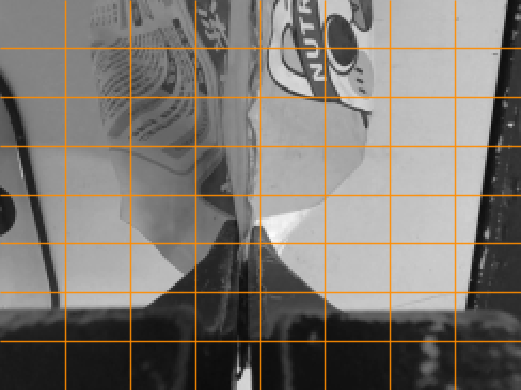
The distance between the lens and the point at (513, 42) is 32.8 centimeters.
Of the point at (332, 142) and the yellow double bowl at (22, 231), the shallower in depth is the point at (332, 142).
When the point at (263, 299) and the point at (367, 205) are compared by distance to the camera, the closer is the point at (263, 299).
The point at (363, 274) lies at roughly 39.1 centimeters from the camera.
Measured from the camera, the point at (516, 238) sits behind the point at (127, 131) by 18.0 centimeters.
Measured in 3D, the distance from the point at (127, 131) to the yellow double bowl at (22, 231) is 29.6 centimeters.
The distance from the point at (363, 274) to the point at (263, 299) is 32.7 centimeters.
